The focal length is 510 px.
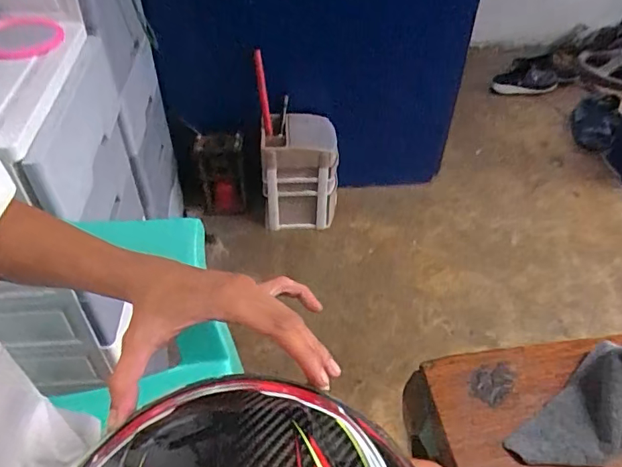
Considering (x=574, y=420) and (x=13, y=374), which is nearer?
(x=13, y=374)

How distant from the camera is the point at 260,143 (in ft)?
4.19

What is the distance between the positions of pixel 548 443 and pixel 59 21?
0.88 metres

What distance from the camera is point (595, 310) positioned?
4.147 feet

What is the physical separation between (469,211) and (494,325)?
391 mm

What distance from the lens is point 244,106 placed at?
128.8cm

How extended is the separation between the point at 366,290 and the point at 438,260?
213 millimetres

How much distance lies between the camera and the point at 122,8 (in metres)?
0.94

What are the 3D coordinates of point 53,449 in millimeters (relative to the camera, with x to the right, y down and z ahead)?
(-227, 190, 445)

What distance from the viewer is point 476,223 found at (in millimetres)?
1510

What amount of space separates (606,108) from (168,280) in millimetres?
1958

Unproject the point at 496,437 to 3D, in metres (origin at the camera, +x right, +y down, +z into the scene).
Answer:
(0.205, 0.225, 0.558)

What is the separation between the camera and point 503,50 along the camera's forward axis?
223.7 cm

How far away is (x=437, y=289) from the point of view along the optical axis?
1322 millimetres

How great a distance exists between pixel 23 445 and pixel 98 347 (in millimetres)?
480

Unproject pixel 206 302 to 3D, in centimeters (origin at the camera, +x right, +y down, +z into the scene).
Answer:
(-7.3, 4.8, 35.3)

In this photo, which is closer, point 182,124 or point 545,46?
point 182,124

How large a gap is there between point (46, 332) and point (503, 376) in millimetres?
687

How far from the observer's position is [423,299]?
4.299 feet

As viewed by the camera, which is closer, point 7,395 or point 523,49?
point 7,395

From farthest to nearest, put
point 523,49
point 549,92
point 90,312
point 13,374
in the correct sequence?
point 523,49 > point 549,92 > point 90,312 > point 13,374

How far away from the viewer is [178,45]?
4.380 ft

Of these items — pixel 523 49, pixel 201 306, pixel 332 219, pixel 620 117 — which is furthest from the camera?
pixel 523 49
